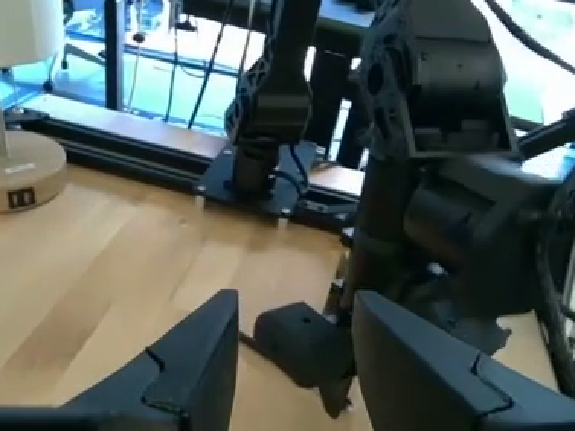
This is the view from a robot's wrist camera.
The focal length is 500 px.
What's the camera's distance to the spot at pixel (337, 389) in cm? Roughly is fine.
36

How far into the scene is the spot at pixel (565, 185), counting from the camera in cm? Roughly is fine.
25

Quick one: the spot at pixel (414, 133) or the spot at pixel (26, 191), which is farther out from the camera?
spot at pixel (26, 191)

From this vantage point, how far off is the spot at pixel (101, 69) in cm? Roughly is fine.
294

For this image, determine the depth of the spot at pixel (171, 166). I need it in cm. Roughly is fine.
66

